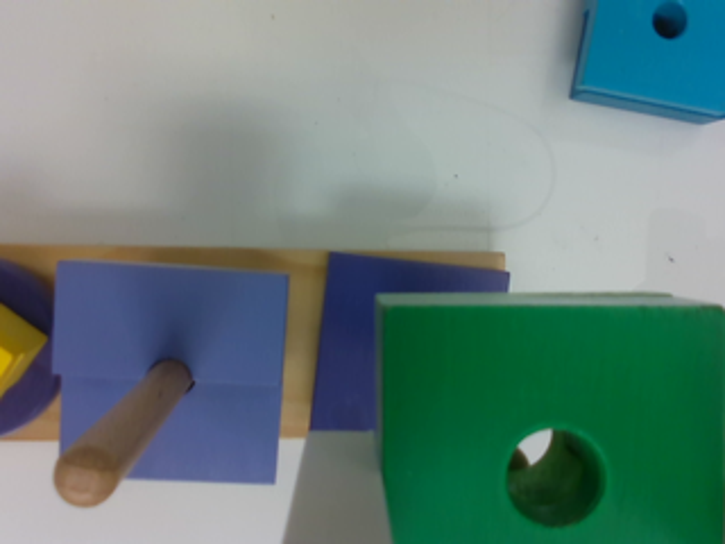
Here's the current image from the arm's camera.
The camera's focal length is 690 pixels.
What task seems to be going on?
Stacking blocks on pegs
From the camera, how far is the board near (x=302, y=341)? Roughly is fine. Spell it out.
three hundred nine millimetres
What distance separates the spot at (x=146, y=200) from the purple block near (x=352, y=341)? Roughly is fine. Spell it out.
one hundred fifteen millimetres
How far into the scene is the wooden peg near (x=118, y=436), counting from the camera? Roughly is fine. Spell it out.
one hundred fifty-nine millimetres
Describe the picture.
A green block with a hole is close to the camera above a wooden base holding purple pieces and a wooden peg, with a blue block lying on the white surface nearby.
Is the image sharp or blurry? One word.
Blurry
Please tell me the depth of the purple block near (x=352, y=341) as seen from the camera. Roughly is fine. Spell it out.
two hundred ninety-nine millimetres
